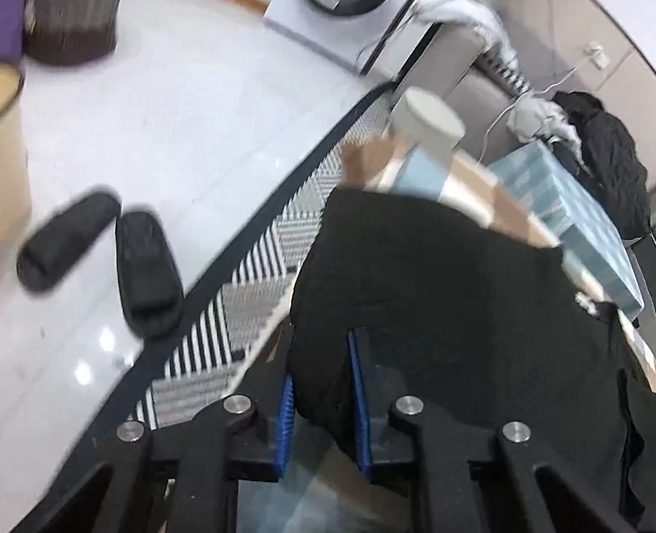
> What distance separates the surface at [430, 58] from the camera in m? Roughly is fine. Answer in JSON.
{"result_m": 1.4}
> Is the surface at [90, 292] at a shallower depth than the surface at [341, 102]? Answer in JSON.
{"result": true}
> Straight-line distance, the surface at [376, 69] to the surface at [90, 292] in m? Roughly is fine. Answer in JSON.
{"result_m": 1.9}
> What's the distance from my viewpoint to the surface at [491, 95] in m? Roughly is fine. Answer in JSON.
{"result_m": 1.4}
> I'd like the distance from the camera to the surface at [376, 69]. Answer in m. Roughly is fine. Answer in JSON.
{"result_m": 1.9}
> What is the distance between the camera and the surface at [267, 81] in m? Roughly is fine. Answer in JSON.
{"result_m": 1.4}
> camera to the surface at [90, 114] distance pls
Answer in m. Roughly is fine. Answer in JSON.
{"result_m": 0.9}
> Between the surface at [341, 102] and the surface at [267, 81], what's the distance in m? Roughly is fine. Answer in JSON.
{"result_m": 0.4}
